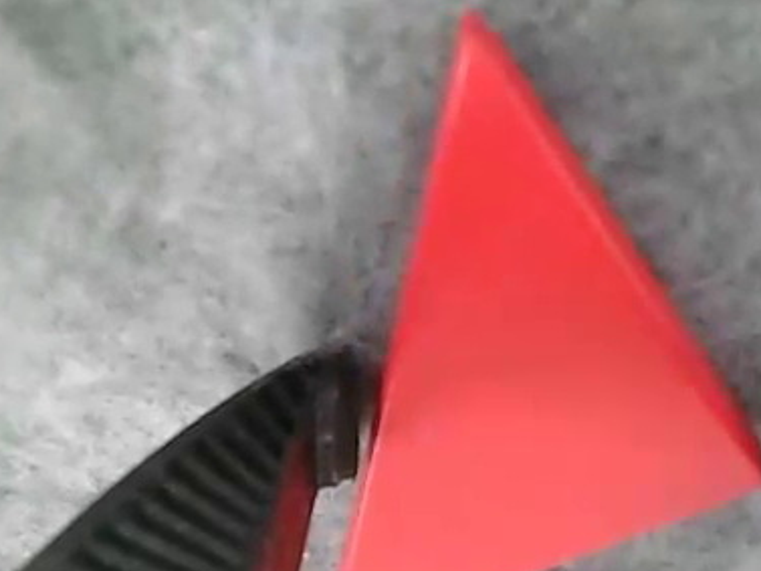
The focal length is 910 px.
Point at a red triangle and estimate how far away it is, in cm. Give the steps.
Pixel: (560, 422)
Edge pixels: (396, 325), (731, 398)
Size in pixels = sqrt((731 - 396)**2 + (398 - 325)**2) = 343 px
True size ~ 4.1 cm
Distance = focal length * true size / size in pixels = 910 * 4.1 / 343 = 10.9 cm
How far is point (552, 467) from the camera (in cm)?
11.2
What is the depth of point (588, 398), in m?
0.11
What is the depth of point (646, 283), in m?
0.10
